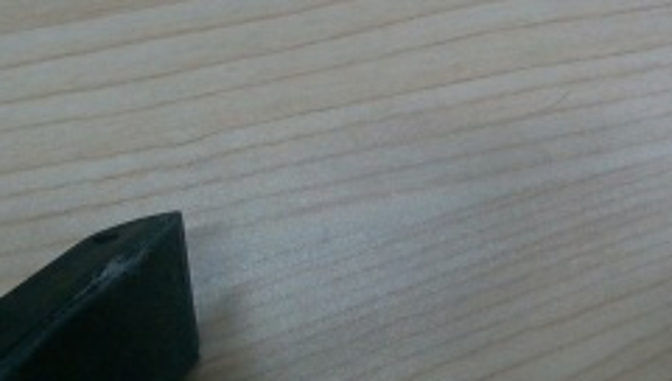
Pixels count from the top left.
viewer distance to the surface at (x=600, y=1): 13 cm
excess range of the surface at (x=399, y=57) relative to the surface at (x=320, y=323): 2 cm
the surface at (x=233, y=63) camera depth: 13 cm
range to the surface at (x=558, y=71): 12 cm
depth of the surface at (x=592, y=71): 12 cm
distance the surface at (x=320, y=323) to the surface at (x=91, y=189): 5 cm
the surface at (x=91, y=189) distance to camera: 12 cm
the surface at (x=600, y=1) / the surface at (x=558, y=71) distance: 2 cm
